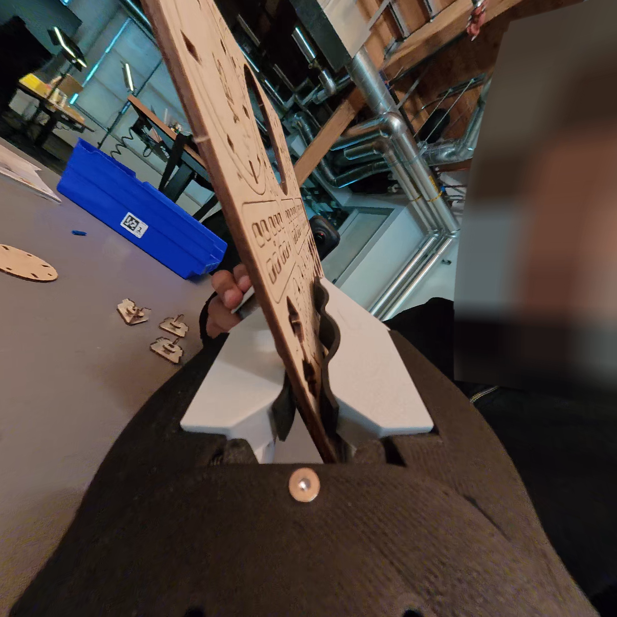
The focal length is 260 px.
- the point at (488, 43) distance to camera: 221.5 cm
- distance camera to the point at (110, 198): 47.9 cm
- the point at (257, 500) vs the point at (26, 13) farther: the point at (26, 13)
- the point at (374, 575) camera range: 4.0 cm
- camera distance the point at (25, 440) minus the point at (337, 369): 4.7 cm
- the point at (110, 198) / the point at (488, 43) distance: 330.2 cm
